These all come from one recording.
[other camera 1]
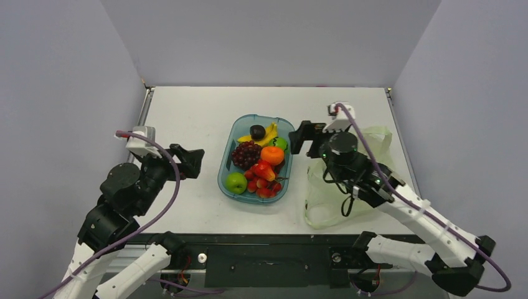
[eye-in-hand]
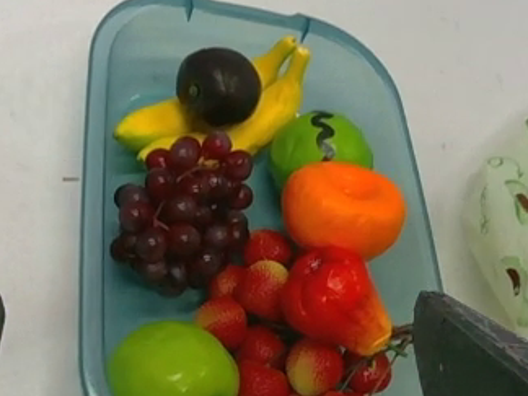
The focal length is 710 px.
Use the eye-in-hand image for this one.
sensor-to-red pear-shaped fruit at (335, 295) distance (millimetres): 428
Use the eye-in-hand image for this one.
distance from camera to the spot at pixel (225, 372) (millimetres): 426
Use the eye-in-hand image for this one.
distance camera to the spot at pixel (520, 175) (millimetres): 628
